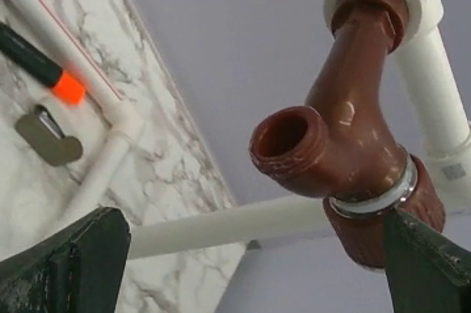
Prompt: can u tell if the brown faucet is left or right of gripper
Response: right

